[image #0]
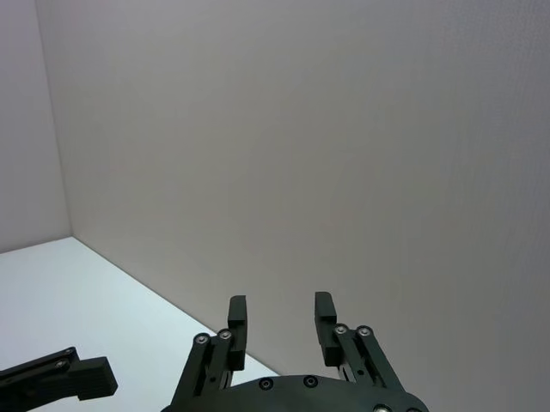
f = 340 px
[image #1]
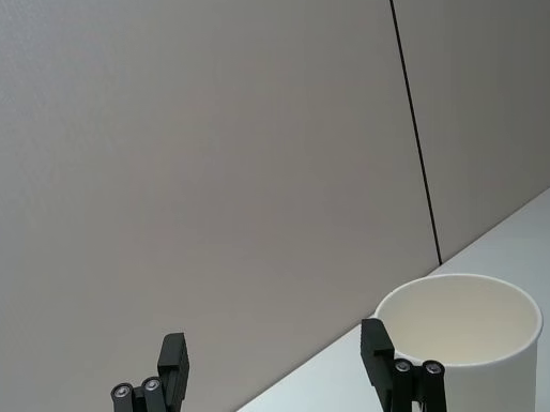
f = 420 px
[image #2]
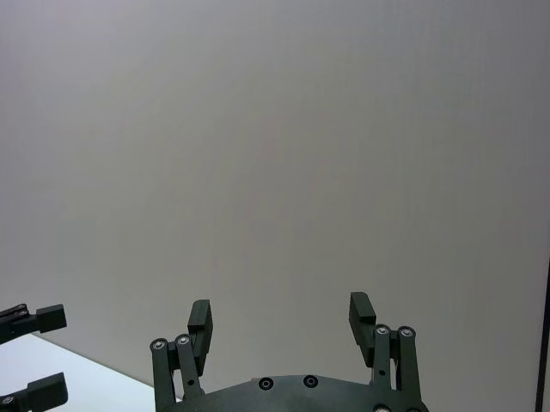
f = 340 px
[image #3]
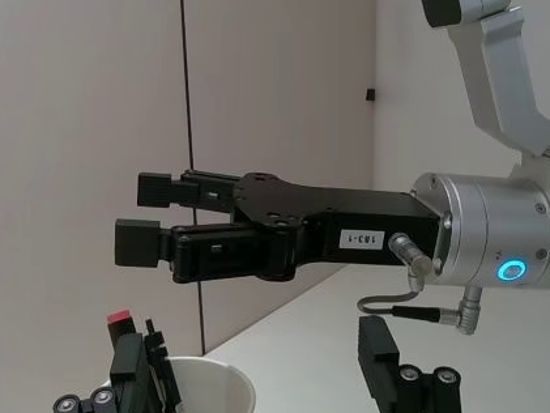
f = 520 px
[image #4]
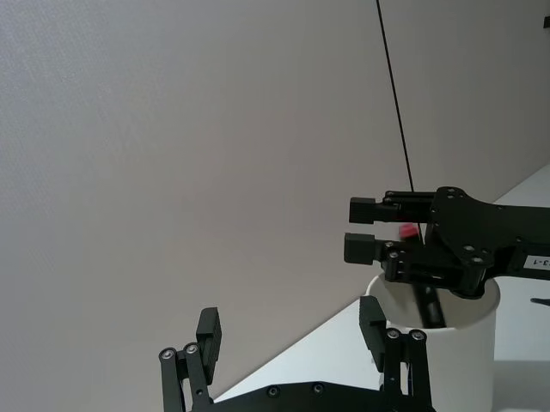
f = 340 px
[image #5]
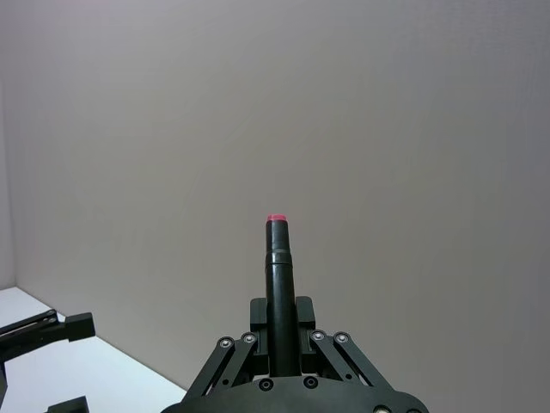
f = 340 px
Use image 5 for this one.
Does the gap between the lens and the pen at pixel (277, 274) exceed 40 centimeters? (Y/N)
N.

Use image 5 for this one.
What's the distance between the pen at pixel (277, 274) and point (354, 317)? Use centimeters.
About 17.9 centimeters.

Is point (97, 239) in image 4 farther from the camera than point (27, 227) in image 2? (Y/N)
N.

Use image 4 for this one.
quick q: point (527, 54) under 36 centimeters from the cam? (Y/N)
N.

